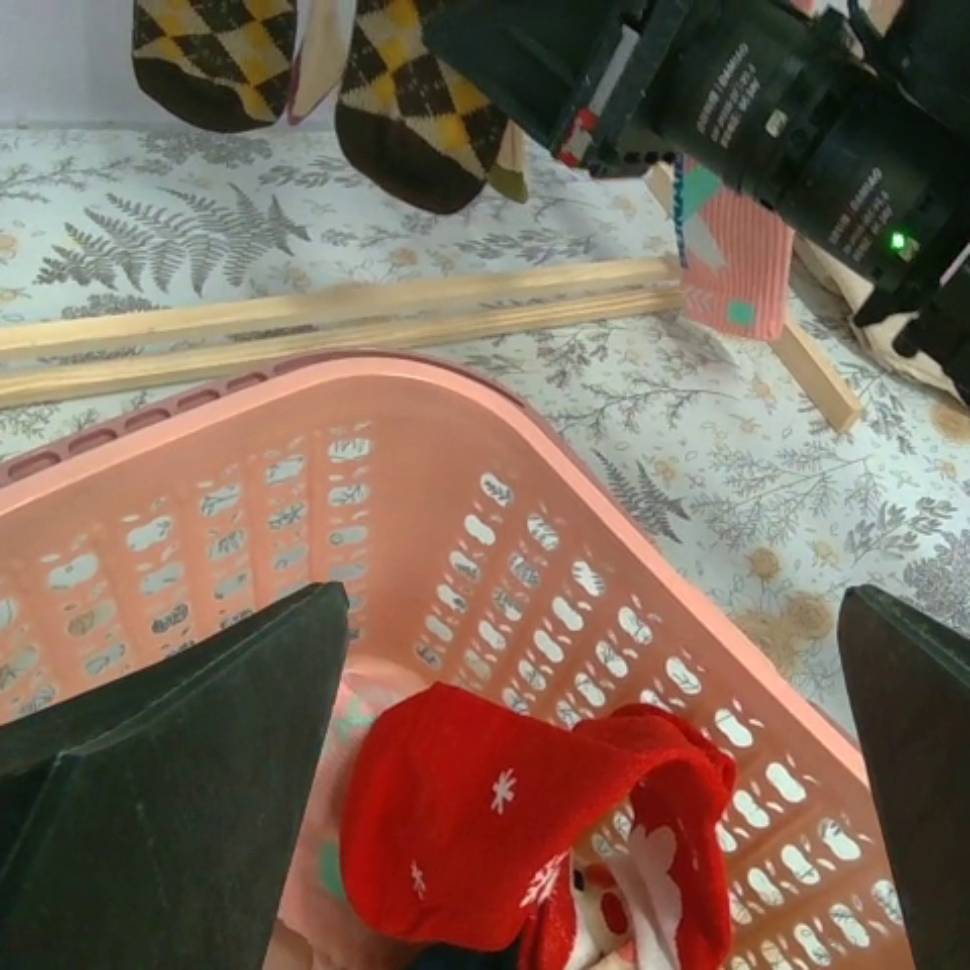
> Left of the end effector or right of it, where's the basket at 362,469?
Confirmed: left.
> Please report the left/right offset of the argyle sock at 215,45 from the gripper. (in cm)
About 19.6 cm to the left, I think.
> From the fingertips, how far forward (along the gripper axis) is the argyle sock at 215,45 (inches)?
14.5 in in the pointing direction.
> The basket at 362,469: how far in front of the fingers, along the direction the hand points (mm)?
Looks like 114 mm.
